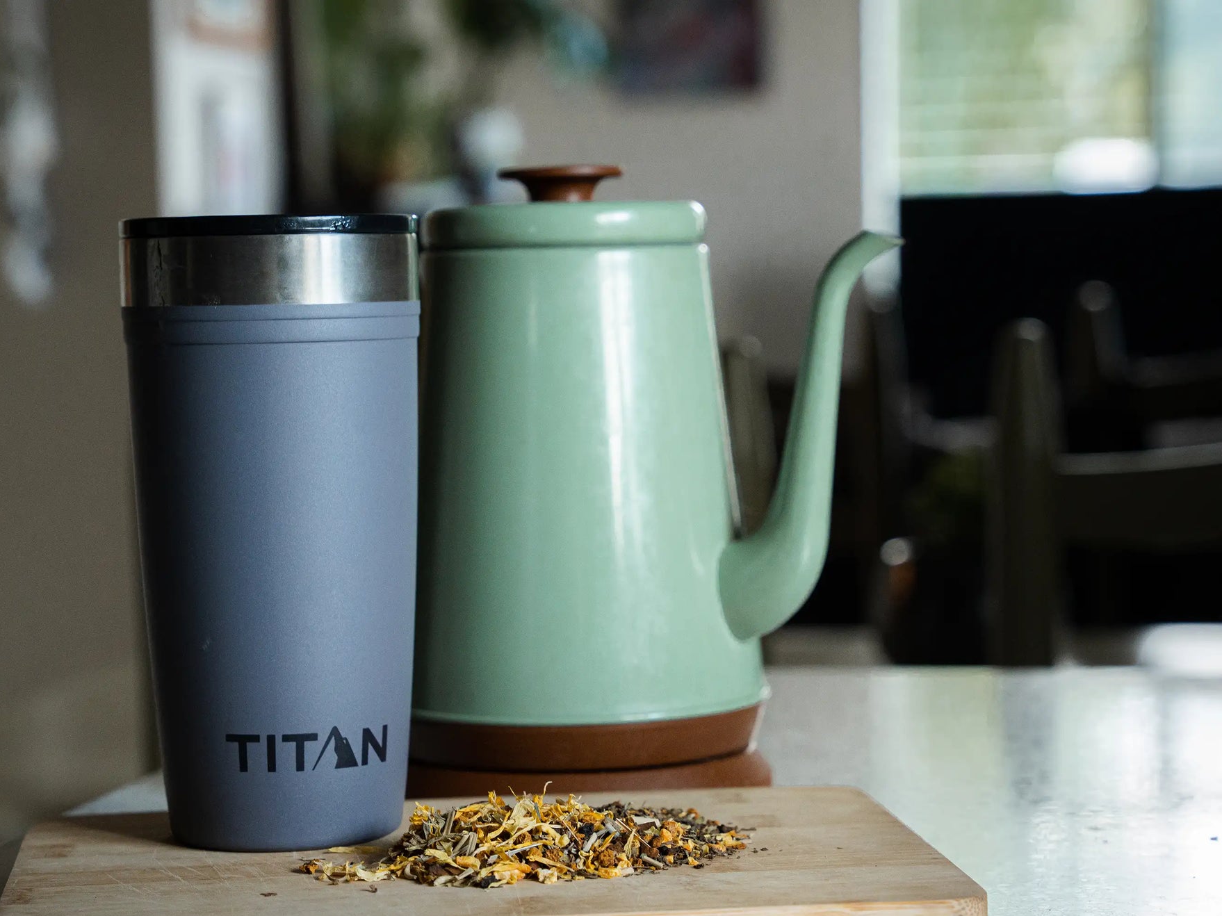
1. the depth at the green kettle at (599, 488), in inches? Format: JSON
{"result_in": 33.6}
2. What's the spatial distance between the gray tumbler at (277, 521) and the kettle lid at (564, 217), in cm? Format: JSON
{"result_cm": 16.1}
